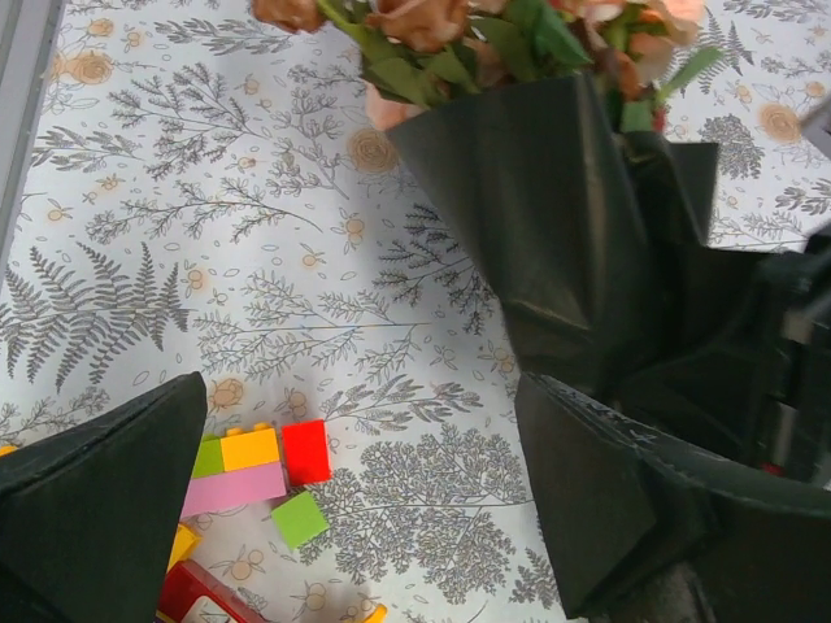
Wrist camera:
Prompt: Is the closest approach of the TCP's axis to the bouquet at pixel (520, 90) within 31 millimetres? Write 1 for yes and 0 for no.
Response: 0

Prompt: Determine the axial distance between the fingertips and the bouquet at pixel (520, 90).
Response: around 124 millimetres

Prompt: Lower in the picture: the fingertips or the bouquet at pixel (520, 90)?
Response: the fingertips

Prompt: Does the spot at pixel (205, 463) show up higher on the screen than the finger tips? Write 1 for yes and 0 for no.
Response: 0

